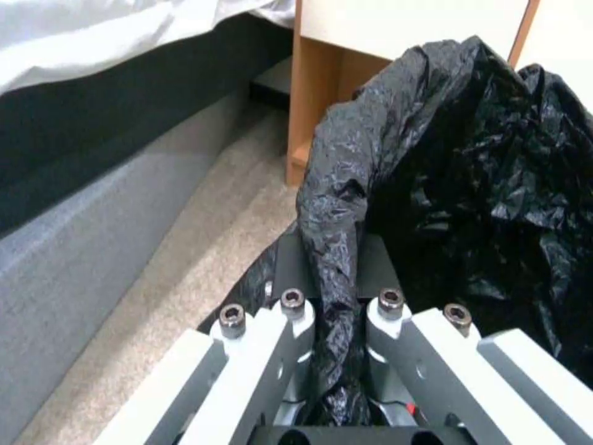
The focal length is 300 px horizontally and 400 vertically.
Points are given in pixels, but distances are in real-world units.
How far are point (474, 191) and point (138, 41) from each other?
0.358 m

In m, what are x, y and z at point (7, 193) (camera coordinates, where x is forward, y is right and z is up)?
(0.304, -0.297, 0.025)

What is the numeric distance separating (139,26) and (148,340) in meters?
0.335

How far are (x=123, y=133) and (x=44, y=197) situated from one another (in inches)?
4.36

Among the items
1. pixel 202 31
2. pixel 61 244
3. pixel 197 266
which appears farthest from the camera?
pixel 197 266

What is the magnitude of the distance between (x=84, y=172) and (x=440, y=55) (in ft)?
1.335

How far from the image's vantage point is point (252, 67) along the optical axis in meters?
0.665

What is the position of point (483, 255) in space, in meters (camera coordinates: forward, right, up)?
(0.198, 0.123, -0.015)

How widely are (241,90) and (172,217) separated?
447mm

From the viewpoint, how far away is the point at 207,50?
1.636 ft

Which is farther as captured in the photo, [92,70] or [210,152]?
[210,152]

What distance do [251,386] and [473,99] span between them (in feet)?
0.519

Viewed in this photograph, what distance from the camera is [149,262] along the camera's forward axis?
0.562 metres

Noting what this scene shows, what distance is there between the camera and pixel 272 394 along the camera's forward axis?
0.080 metres

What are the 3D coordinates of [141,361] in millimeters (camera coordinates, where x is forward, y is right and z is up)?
(446, -235, -152)

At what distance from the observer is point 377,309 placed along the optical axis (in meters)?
0.096

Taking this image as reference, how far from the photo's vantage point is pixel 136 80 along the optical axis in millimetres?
392

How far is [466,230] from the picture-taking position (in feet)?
0.640

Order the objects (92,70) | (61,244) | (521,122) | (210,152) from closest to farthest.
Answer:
1. (521,122)
2. (92,70)
3. (61,244)
4. (210,152)

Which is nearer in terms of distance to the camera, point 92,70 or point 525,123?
point 525,123

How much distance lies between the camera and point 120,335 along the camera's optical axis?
46.6 cm

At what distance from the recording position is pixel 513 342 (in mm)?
77

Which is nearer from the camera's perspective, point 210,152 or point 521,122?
point 521,122
